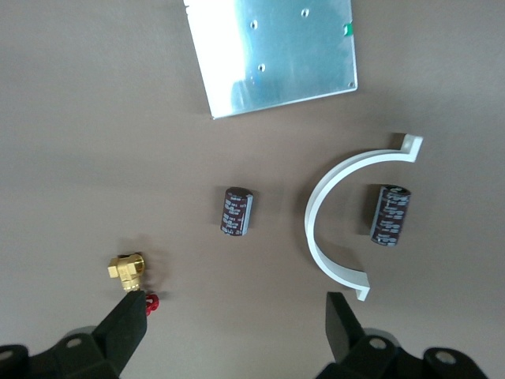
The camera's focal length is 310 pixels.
The red handle at x=152, y=302 closer than 30 centimeters to the fingertips? Return a boolean.

True

Say whether the arm needs to shift left or right to align with the silver plate at x=272, y=51.

Right

Distance the end effector must still advance to come level with the silver plate at x=272, y=51?

About 10.5 centimeters

Homework: in the wrist camera image, how far above or below the gripper axis is the silver plate at x=272, y=51?

Up: 17.1 centimeters

